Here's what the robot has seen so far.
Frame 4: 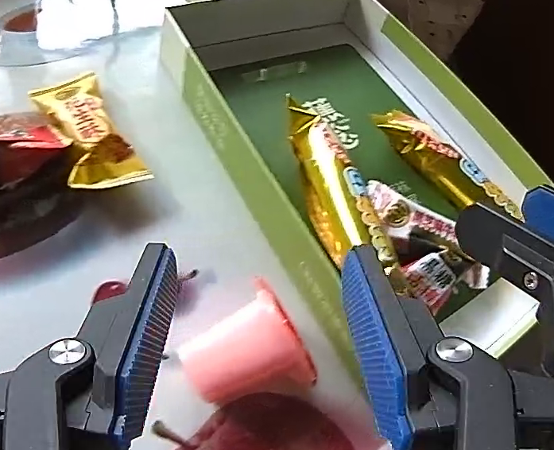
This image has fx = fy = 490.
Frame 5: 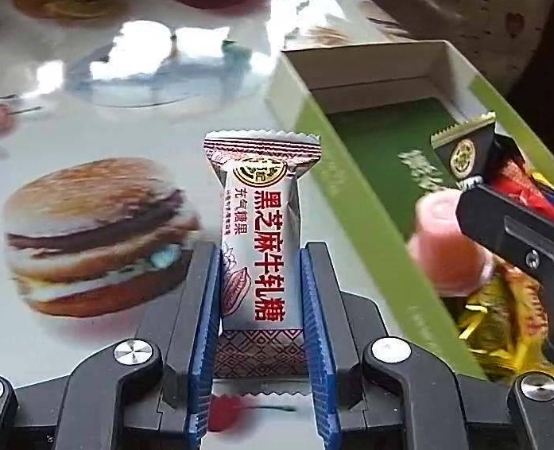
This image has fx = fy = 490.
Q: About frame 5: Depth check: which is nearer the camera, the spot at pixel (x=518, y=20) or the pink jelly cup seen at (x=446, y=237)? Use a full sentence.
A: Of the spot at pixel (x=518, y=20) and the pink jelly cup seen at (x=446, y=237), nearest the camera position is the pink jelly cup seen at (x=446, y=237).
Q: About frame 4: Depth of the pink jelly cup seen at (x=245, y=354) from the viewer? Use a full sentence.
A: The depth of the pink jelly cup seen at (x=245, y=354) is 168 mm.
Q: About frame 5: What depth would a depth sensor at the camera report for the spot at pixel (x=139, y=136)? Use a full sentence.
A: In camera coordinates, the spot at pixel (x=139, y=136) has a depth of 258 mm.
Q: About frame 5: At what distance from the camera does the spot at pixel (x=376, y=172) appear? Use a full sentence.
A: The image puts the spot at pixel (x=376, y=172) at a depth of 285 mm.
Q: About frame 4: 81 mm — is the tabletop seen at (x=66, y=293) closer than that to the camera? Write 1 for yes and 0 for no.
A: 0
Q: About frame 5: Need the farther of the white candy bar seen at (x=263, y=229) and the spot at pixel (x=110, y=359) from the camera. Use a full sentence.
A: Of the two, the white candy bar seen at (x=263, y=229) and the spot at pixel (x=110, y=359), the farther is the white candy bar seen at (x=263, y=229).
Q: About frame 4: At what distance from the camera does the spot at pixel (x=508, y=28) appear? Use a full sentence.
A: As far as I can tell, the spot at pixel (x=508, y=28) is 837 mm from the camera.
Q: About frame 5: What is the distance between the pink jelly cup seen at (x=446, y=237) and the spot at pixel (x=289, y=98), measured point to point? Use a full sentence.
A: The distance separating the pink jelly cup seen at (x=446, y=237) and the spot at pixel (x=289, y=98) is roughly 119 mm.
